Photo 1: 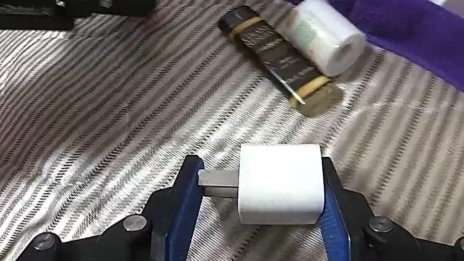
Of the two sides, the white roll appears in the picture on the right.
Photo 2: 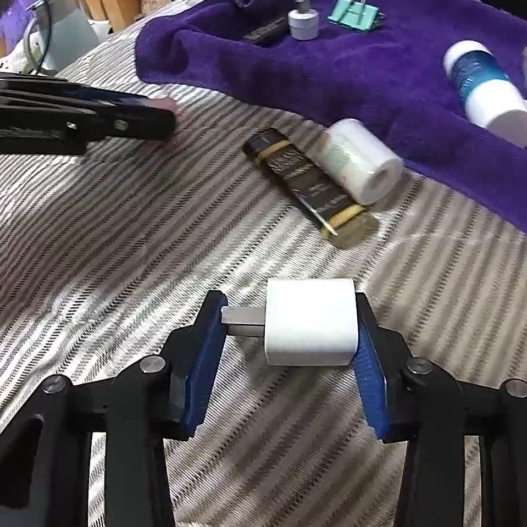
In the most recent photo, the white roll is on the right.
